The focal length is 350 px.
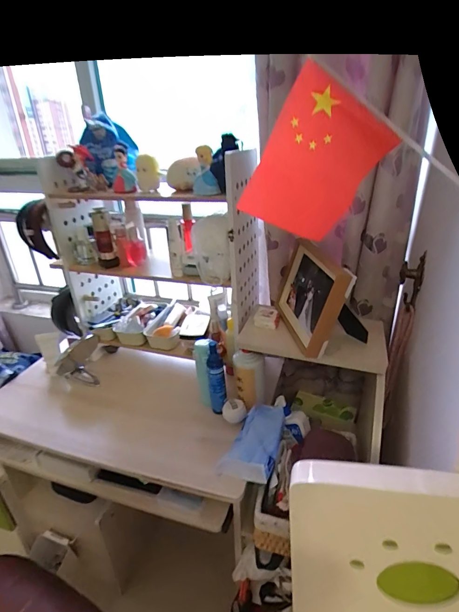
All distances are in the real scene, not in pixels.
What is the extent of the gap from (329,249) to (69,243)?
0.738 metres

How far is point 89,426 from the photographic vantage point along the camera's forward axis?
35.97 inches

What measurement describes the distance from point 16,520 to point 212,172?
121.1cm

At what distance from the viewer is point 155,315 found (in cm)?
110.4

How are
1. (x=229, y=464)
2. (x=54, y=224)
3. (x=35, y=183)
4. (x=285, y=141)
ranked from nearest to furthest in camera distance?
(x=285, y=141), (x=229, y=464), (x=54, y=224), (x=35, y=183)

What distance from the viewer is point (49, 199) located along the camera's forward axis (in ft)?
3.110

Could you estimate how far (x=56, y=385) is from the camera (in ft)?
3.408

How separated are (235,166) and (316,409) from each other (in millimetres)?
804

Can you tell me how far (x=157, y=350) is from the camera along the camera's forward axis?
3.315 ft

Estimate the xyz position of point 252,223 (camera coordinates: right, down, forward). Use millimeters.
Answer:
(61, -219, 926)

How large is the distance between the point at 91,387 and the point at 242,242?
0.631 metres

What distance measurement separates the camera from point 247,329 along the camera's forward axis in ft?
2.745

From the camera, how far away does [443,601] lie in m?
0.481

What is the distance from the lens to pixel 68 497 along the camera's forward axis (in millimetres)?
1069

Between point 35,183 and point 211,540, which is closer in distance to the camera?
point 211,540

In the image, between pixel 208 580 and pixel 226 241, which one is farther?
pixel 208 580

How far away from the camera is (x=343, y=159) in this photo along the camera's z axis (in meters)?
0.466

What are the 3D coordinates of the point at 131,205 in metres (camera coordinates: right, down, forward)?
(-0.280, -0.285, 0.985)

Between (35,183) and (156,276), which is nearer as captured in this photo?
(156,276)

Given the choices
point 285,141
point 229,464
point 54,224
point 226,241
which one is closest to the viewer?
point 285,141

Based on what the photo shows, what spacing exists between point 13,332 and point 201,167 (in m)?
1.268

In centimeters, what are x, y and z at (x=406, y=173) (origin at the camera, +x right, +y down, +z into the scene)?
(40.5, -30.5, 79.6)

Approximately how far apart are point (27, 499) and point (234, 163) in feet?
3.772
